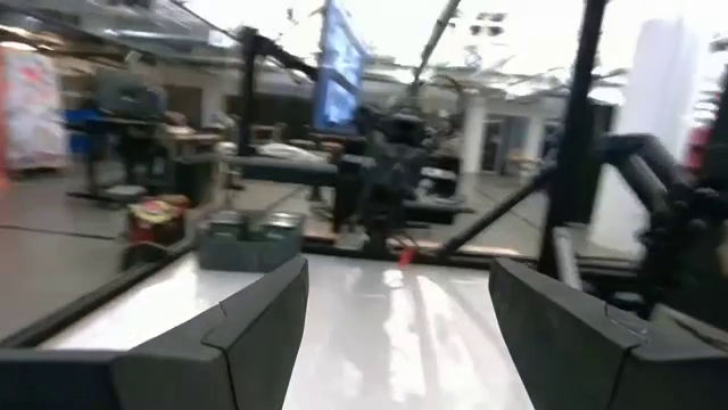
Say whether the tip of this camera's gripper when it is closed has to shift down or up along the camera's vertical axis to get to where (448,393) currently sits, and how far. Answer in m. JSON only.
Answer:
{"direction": "down", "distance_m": 0.173}

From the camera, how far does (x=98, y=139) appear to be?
394.1 cm

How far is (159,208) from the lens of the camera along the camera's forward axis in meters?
2.885

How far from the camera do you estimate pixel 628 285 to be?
758mm

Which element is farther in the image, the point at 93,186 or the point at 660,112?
the point at 93,186

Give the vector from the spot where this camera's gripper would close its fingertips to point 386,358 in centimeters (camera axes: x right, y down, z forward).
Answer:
(1.2, 15.5, 31.9)

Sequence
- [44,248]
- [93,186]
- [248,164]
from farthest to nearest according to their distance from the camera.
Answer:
[93,186], [44,248], [248,164]

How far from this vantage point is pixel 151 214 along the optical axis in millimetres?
2785

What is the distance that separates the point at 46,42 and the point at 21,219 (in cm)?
244.7

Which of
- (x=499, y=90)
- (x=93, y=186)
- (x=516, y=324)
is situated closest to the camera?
(x=516, y=324)

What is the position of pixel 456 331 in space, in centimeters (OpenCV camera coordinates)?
(12.2, 16.8, 50.0)

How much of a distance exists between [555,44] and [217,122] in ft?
13.695

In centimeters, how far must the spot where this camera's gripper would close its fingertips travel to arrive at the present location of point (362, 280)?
54.1

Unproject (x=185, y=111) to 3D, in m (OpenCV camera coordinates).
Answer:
(-2.311, -1.243, 4.669)

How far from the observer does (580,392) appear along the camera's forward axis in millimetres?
68

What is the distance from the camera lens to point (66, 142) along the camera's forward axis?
4216 mm

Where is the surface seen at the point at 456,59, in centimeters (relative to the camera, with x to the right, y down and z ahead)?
(105.7, -175.4, 433.0)

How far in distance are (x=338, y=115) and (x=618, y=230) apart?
331.0 cm

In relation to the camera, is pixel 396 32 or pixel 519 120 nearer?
pixel 396 32

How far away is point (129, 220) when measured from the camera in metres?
2.781

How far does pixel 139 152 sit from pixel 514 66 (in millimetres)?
4317

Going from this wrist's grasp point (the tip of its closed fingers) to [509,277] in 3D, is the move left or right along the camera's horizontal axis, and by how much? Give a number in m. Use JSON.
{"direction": "right", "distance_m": 0.026}

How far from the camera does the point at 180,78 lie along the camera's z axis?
4.632m

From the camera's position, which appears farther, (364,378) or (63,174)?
(63,174)

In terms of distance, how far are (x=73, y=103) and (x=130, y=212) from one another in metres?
2.478

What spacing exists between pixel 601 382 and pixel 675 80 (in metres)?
4.062

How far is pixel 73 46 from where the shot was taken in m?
4.394
